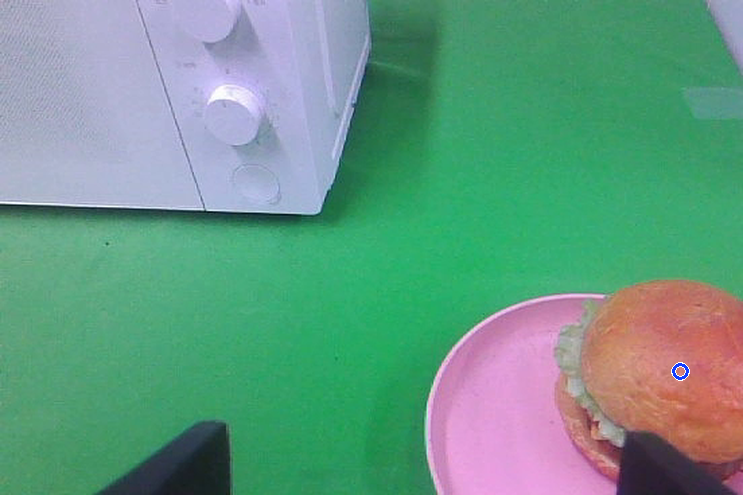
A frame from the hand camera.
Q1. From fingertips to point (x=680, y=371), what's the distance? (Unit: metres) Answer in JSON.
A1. {"result_m": 0.21}

